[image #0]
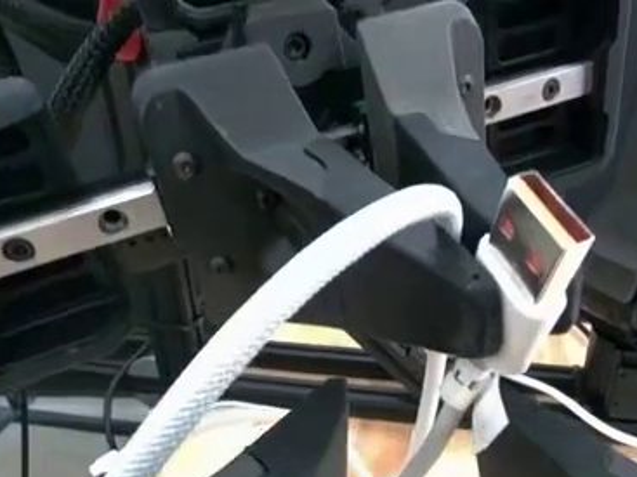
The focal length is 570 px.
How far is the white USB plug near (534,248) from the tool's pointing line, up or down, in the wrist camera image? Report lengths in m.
About 0.038 meters up.
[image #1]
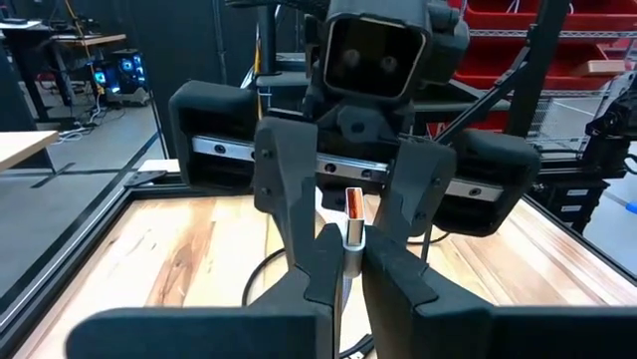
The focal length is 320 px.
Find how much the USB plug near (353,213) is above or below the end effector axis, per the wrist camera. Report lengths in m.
You need 0.012 meters up.
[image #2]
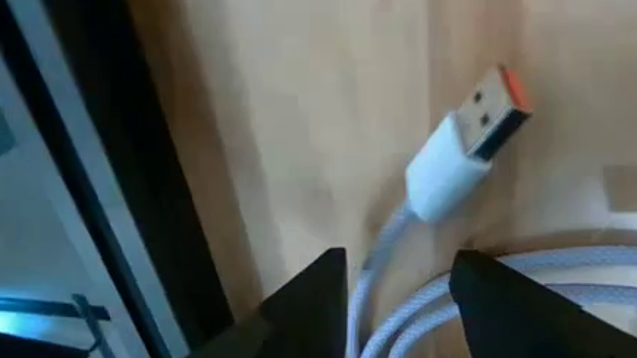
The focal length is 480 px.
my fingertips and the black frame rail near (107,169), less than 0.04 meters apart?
no
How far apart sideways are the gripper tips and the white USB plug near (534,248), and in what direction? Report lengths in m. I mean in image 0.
Approximately 0.010 meters to the right.
